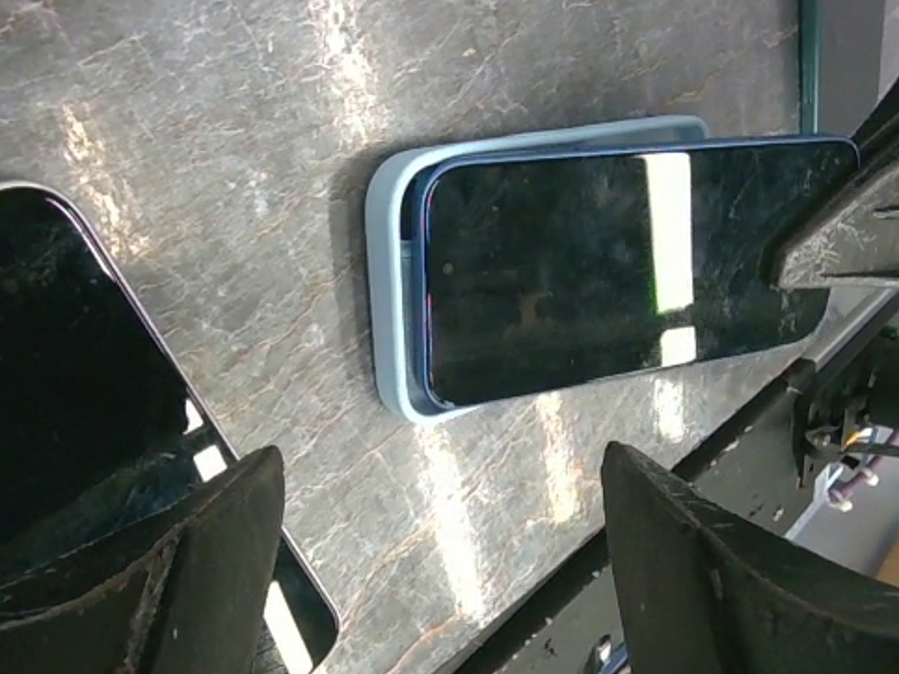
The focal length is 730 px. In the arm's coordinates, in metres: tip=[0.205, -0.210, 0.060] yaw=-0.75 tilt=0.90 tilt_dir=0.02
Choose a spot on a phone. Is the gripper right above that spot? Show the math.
Phone: at (570, 269)
Going straight down, the gripper lands at: (299, 394)
Offset right in the image ≈ 0.074 m
Offset up in the image ≈ 0.028 m
Image right, in the arm's axes = (cos(yaw), sin(yaw)) = (cos(-0.75), sin(-0.75)) = (0.732, -0.682)
Image up, in the arm's axes = (-sin(yaw), cos(yaw)) = (0.682, 0.732)
Move = offset right × image right + offset up × image up = 0.074 × (0.732, -0.682) + 0.028 × (0.682, 0.732) = (0.073, -0.030) m
New position = tip + move = (0.205, -0.210) + (0.073, -0.030) = (0.278, -0.240) m
Distance to move = √(0.073² + (-0.030)²) = 0.079 m
Lined up (within 0.02 m)? 0.079 ≥ 0.02, so no
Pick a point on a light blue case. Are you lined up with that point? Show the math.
Light blue case: at (388, 256)
Going straight down, the gripper lands at: (299, 394)
Offset right in the image ≈ 0.022 m
Offset up in the image ≈ 0.035 m
Image right, in the arm's axes = (cos(yaw), sin(yaw)) = (cos(-0.75), sin(-0.75)) = (0.732, -0.682)
Image up, in the arm's axes = (-sin(yaw), cos(yaw)) = (0.682, 0.732)
Move = offset right × image right + offset up × image up = 0.022 × (0.732, -0.682) + 0.035 × (0.682, 0.732) = (0.040, 0.011) m
New position = tip + move = (0.205, -0.210) + (0.040, 0.011) = (0.245, -0.199) m
Distance to move = √(0.040² + 0.011²) = 0.041 m
Lined up (within 0.02 m)? 0.041 ≥ 0.02, so no
